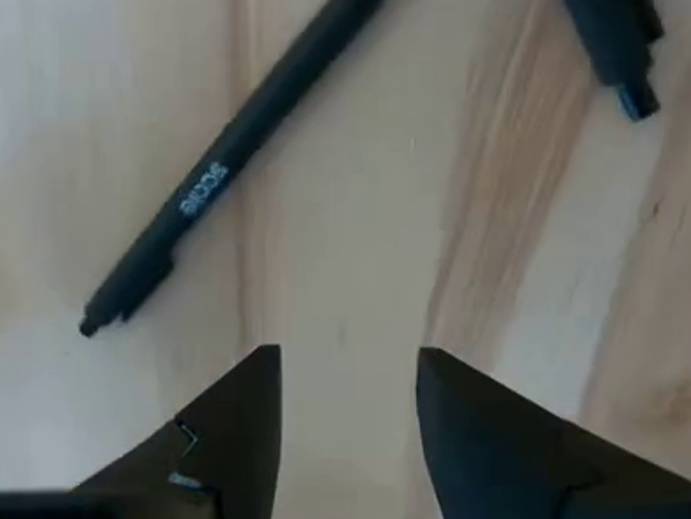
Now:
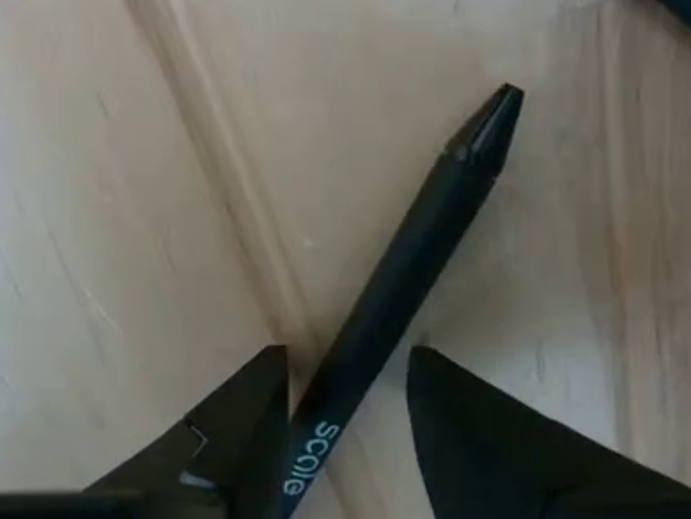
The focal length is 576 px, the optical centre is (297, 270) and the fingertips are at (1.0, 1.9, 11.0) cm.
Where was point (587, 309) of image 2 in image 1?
[442, 203]
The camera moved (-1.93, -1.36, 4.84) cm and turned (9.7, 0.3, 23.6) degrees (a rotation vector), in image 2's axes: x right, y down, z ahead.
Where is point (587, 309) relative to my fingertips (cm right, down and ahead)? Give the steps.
Same point in image 1: (442, 203)
Lens distortion: small
Corrected for the turn = (442, 203) rotated by (-9.7, -0.3, -23.6) degrees = (418, 247)
Disparity in x = 418 − 587 = -169 px
Pixels from centre = 418 − 297 = 121 px
Depth = (focal length × move right − pixels from centre × move ahead) ÷ disparity = (576 × (-1.93) − 121 × 4.84) ÷ (-169) = (-1111.68 − 585.64) ÷ (-169) = -1697.32 ÷ (-169) = 10.0 cm
Right of the camera = (x − centre x) × depth ÷ focal length = (587 − 297) × 10.0 ÷ 576 = 5.0 cm
Down from the camera = (y − centre y) × depth ÷ focal length = (309 − 270) × 10.0 ÷ 576 = 0.7 cm
From the fingertips = (right, down, depth) − fingertips = (5.0, 0.7, 10.0) − (1.0, 1.9, 11.0) = (4.0, -1.2, -1.0) cm
Between the fingers? maybe
